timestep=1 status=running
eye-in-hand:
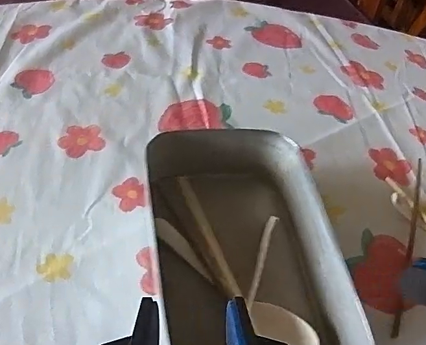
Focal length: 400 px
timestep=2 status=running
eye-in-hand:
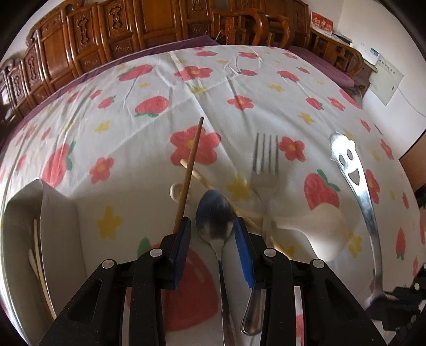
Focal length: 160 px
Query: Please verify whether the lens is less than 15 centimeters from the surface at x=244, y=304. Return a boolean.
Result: true
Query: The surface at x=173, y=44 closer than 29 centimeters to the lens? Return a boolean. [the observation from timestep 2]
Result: false
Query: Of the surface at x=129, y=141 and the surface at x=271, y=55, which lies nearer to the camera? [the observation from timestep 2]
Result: surface at x=129, y=141
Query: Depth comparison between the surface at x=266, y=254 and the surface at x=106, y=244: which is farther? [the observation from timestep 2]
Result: surface at x=106, y=244
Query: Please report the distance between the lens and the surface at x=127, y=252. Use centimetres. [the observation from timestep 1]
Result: 28.8
